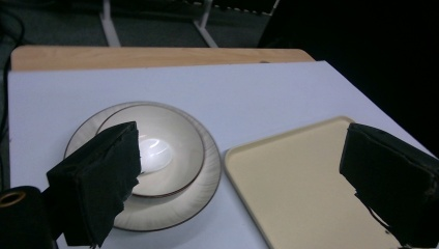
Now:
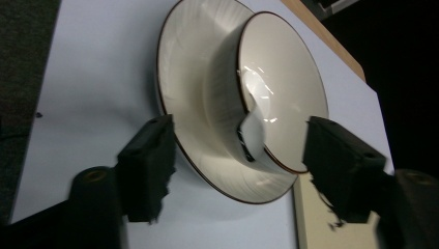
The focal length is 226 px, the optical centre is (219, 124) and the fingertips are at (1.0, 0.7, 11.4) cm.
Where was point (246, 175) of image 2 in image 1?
[177, 206]
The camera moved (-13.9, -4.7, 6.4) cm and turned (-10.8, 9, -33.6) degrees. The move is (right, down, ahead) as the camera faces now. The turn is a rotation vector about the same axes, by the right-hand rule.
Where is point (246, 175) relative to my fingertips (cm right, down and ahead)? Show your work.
In image 1: (177, 206)
Lens distortion: small
Corrected for the turn = (177, 206) rotated by (10.8, -9, 33.6) degrees = (115, 119)
Disparity in x = 115 - 246 = -131 px
Pixels from centre = 115 - 219 = -104 px
Depth = (focal length * move right - pixels from centre * move ahead) / disparity = (226 * (-13.9) - (-104) * 6.4) / (-131) = (-3141.4 - (-665.6)) / (-131) = -2475.8 / (-131) = 18.9 cm
Right of the camera = (x - centre x) * depth / focal length = (246 - 219) * 18.9 / 226 = 2.3 cm
Down from the camera = (y - centre y) * depth / focal length = (175 - 124) * 18.9 / 226 = 4.3 cm
From the fingertips = (right, down, depth) - fingertips = (2.3, 4.3, 18.9) - (1.0, 0.7, 11.4) = (1.3, 3.6, 7.5) cm
Would the fingertips close on that exact spot? no
